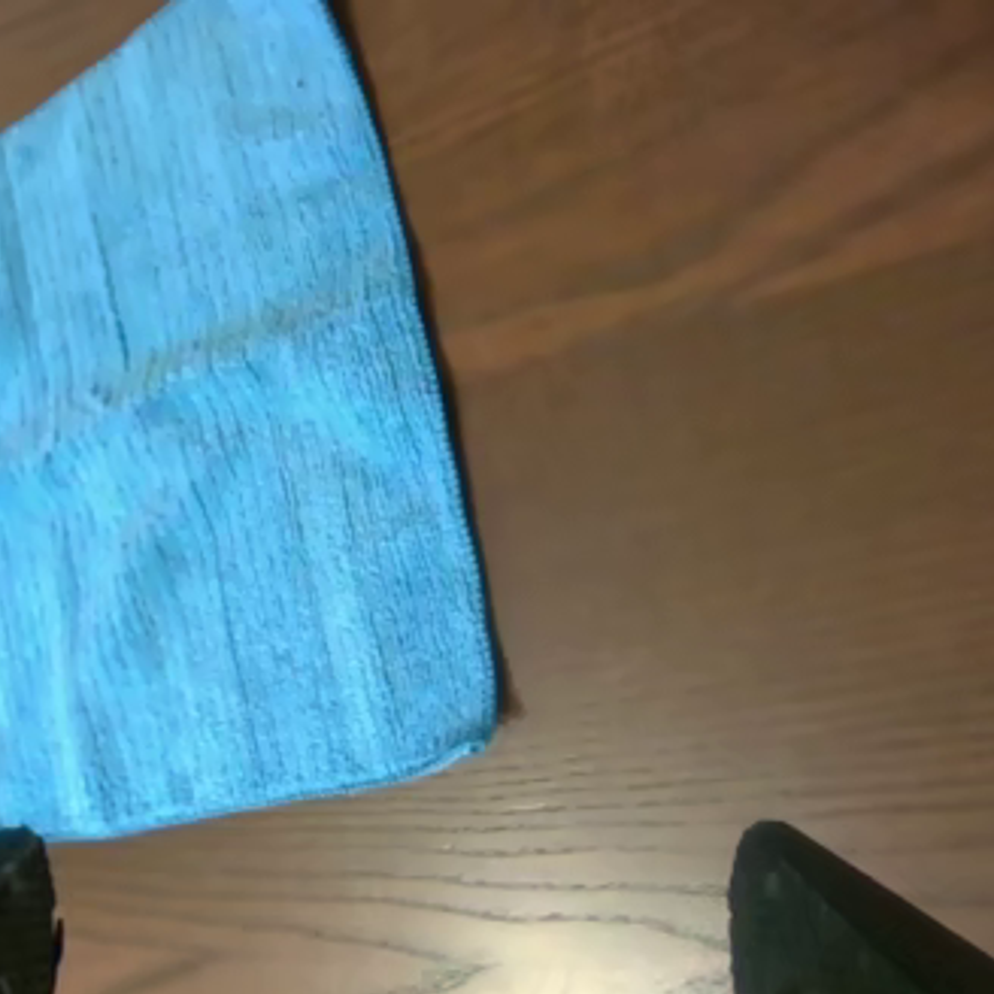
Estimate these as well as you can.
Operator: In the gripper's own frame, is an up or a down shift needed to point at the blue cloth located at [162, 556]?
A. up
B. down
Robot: B. down
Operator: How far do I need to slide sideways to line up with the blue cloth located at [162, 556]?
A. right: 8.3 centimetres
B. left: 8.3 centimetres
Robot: B. left: 8.3 centimetres
